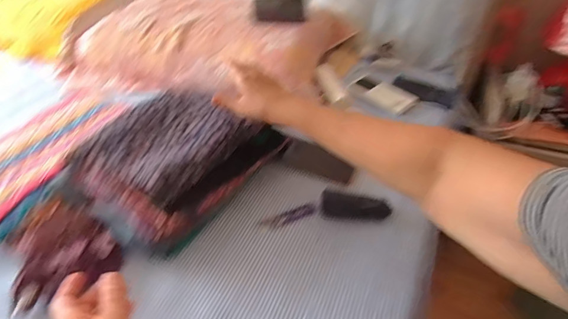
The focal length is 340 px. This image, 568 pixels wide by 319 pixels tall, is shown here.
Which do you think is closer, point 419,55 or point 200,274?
point 200,274

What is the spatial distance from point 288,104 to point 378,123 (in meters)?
0.12

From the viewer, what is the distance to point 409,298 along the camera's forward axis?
0.47 meters

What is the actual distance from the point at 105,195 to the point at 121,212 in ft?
0.12

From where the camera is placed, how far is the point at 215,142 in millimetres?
532

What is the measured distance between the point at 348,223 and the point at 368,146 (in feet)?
0.59

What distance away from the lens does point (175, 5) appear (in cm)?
98.7

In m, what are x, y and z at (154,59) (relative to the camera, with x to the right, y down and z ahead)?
(-0.307, -0.237, 0.816)

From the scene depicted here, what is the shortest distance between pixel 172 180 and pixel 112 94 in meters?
0.48

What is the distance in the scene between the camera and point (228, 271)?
500 mm

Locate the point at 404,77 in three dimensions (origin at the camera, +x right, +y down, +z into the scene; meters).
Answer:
(0.293, -0.200, 0.834)

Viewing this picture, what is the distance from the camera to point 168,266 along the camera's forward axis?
48.2 cm

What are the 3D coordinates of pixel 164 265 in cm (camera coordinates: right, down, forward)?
(-16.7, 14.8, 48.1)

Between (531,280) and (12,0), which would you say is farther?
(12,0)

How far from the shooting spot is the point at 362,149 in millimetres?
419

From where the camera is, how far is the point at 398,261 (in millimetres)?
508

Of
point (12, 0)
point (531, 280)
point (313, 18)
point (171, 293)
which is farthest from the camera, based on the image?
point (12, 0)

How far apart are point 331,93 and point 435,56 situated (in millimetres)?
363

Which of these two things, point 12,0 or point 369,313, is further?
point 12,0

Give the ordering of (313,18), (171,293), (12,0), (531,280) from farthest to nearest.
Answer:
(12,0), (313,18), (171,293), (531,280)

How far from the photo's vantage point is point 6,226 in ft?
1.61

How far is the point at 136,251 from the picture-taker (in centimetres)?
47.7

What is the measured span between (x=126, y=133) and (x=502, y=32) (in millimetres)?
933
